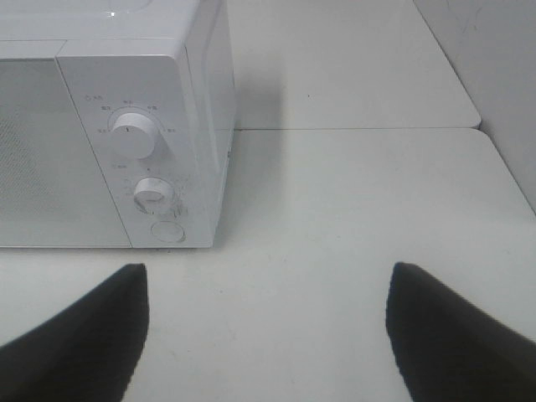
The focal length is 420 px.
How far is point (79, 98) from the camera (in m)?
0.34
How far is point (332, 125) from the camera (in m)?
0.66
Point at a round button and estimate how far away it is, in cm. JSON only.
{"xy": [168, 232], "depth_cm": 45.6}
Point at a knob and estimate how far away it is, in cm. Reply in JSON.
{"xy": [135, 134], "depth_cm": 34.2}
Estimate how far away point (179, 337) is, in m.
0.42
